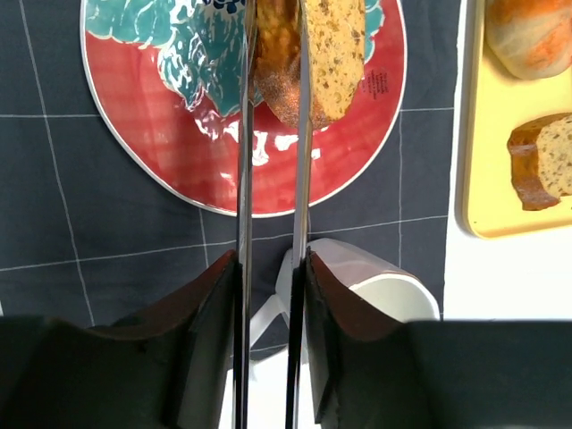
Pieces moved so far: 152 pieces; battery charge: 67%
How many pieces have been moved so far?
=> So far, 152 pieces have been moved.
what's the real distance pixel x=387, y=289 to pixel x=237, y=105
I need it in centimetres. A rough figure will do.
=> 16
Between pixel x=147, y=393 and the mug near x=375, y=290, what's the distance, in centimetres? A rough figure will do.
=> 19
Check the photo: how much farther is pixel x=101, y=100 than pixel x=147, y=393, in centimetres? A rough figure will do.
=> 15
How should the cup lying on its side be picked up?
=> Grip it gently by the handle or the body and turn it upright without knocking it against anything.
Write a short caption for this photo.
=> A gripper reaches down to a piece of bread on a colorful plate.
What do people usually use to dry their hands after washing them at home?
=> A hand towel
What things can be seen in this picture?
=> There is a red and teal plate, a white cup, a yellow tray, some bread-like pieces, a dark cloth with pale lines, and a gripper.
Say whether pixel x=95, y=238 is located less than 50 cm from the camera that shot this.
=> yep
